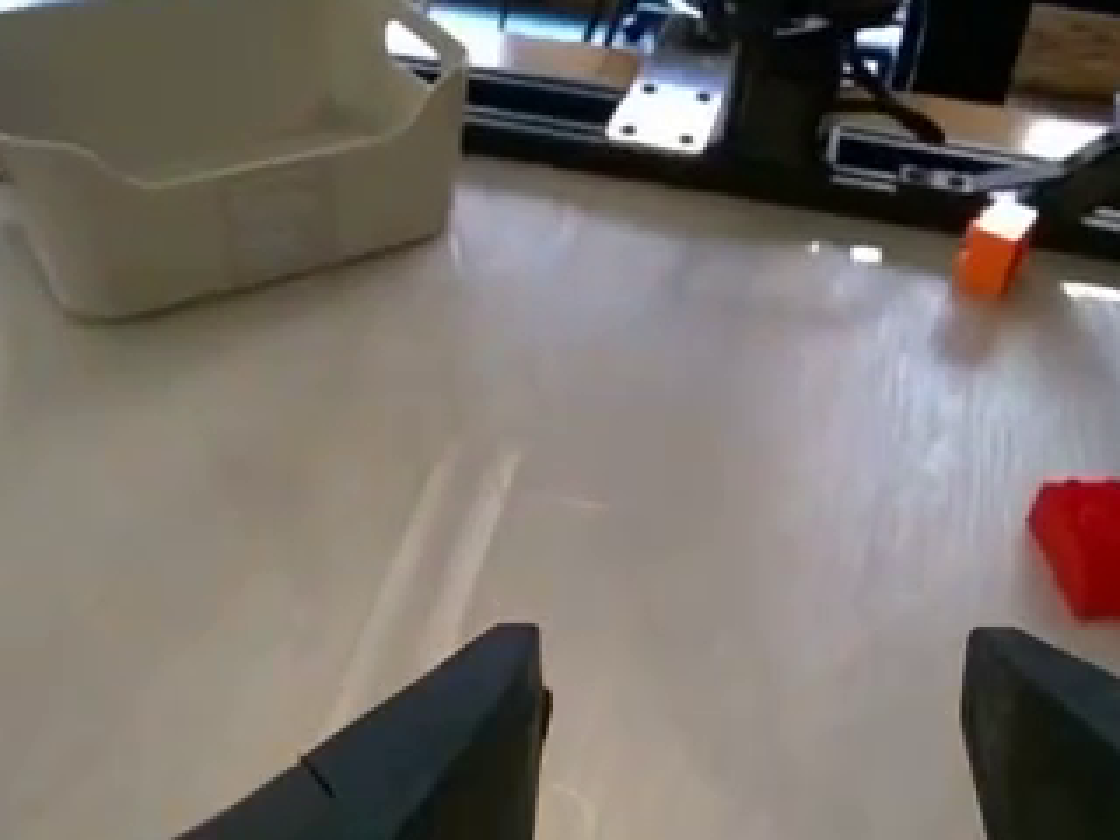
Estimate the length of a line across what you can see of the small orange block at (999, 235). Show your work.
Physical size ≈ 5.0 cm
Edge pixels: (970, 295), (1017, 201)
Apparent size = √((1017 − 970)² + (295 − 201)²) = 105 px
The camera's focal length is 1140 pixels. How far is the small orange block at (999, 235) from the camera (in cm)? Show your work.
Distance from the camera = focal length × physical size / apparent size = 1140 × 5.0 / 105 = 54.3 cm
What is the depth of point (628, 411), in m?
0.44
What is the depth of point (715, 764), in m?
0.32
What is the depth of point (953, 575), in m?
0.39
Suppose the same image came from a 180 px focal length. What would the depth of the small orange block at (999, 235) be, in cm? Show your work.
Distance from the camera = focal length × physical size / apparent size = 180 × 5.0 / 105 = 8.6 cm
